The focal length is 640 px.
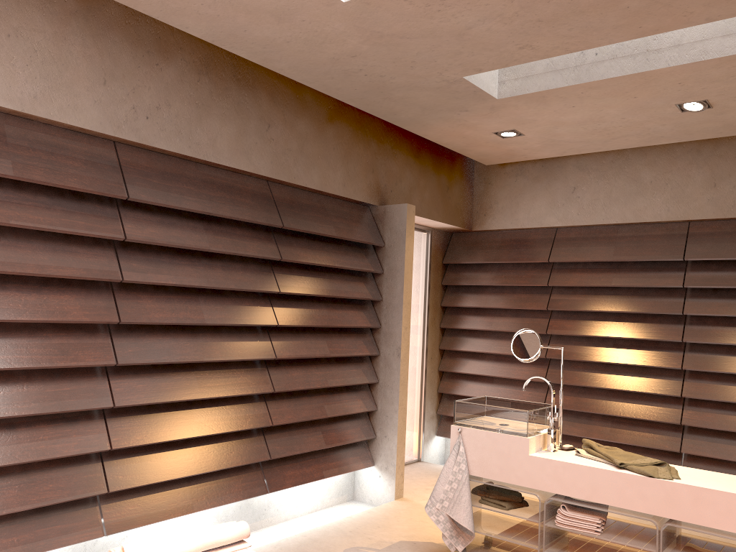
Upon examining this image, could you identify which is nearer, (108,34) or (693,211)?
(108,34)

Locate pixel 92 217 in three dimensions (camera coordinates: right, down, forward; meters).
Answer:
(-1.22, -0.26, 2.83)

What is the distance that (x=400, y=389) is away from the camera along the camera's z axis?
14.1ft

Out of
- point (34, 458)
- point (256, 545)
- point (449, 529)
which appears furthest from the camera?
point (256, 545)

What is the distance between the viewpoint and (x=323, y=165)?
13.3 ft

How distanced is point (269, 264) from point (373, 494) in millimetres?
1799

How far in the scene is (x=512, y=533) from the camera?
123 inches

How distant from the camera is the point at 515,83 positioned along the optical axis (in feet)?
11.8

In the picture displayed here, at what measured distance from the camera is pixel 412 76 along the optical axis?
11.1 ft

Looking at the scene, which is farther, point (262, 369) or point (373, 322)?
point (373, 322)

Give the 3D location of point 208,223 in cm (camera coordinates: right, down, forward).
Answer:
(-84, -28, 337)

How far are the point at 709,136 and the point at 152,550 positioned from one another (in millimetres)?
4091

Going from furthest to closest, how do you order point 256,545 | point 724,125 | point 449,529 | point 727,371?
point 727,371 > point 724,125 > point 256,545 > point 449,529

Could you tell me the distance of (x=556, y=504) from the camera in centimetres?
303

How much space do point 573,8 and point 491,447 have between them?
6.58 ft

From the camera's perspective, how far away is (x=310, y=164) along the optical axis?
3979 mm

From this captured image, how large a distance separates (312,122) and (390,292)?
1259 mm

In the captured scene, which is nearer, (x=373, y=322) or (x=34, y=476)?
(x=34, y=476)

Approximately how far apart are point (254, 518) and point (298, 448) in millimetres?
472

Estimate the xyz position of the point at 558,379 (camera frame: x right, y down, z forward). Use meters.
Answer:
(1.48, 0.80, 4.94)

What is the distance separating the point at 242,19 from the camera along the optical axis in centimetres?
280

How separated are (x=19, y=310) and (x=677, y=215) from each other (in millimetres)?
4170

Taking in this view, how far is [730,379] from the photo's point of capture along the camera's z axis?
428cm
